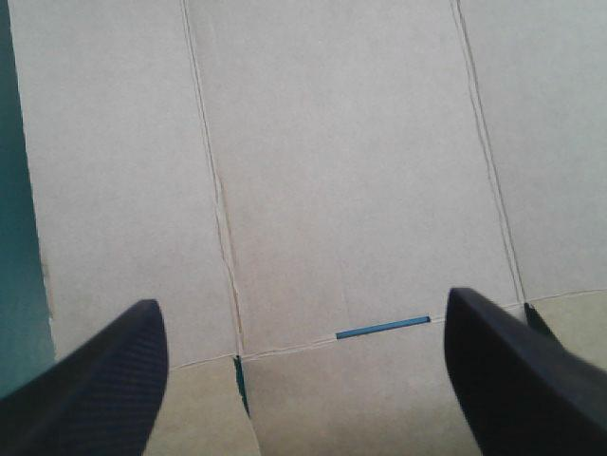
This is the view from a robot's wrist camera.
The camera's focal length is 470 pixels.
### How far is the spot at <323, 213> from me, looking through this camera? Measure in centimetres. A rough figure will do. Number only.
30

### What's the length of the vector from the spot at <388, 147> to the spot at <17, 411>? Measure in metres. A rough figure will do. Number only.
0.26

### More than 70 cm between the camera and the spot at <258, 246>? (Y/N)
N

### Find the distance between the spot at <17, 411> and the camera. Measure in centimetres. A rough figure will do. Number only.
7

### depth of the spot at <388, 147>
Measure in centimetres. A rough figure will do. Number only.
30

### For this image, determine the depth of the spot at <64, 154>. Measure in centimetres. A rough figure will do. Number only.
30

